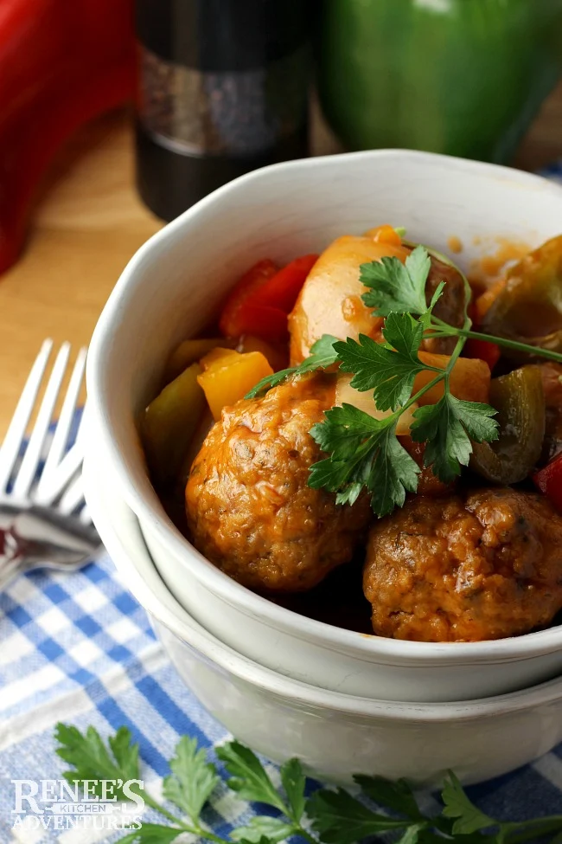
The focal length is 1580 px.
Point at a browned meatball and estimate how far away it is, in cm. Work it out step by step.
Pixel: (271, 492)
Opposite edges: (265, 396), (276, 589)
Span in pixels = sqrt((276 - 265)**2 + (589 - 396)**2) = 193 px
True span ~ 3.9 cm
Distance from the camera = focal length * true span / span in pixels = 1580 * 3.9 / 193 = 31.9 cm
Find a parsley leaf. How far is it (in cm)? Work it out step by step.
Pixel: (362, 459)
Opposite edges: (319, 422), (405, 497)
Span in pixels = sqrt((405 - 319)**2 + (497 - 422)**2) = 114 px
True span ~ 2.3 cm
Distance from the camera = focal length * true span / span in pixels = 1580 * 2.3 / 114 = 31.9 cm
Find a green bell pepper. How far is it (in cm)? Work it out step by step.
Pixel: (514, 428)
Opposite edges: (499, 483), (529, 366)
Span in pixels = sqrt((529 - 499)**2 + (483 - 366)**2) = 121 px
True span ~ 2.6 cm
Distance from the camera = focal length * true span / span in pixels = 1580 * 2.6 / 121 = 34.0 cm
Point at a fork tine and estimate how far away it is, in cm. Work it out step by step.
Pixel: (41, 426)
Opposite edges: (18, 497), (67, 343)
Span in pixels = sqrt((67 - 18)**2 + (497 - 343)**2) = 162 px
True span ~ 4.3 cm
Distance from the camera = focal length * true span / span in pixels = 1580 * 4.3 / 162 = 41.9 cm
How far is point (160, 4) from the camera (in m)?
0.47
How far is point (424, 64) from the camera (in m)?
0.48
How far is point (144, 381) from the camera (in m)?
0.36
